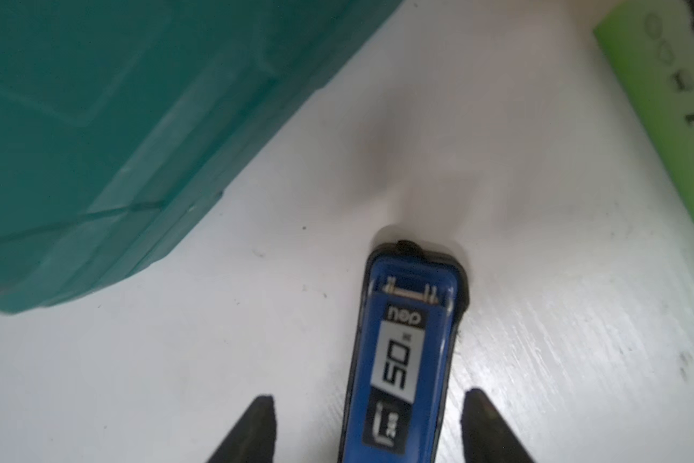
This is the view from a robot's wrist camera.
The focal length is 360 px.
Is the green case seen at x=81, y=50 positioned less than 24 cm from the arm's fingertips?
Yes
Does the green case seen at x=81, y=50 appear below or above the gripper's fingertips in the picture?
Above
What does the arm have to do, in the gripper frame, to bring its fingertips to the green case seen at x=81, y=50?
7.6 cm left, 8.1 cm up, 4.1 cm forward
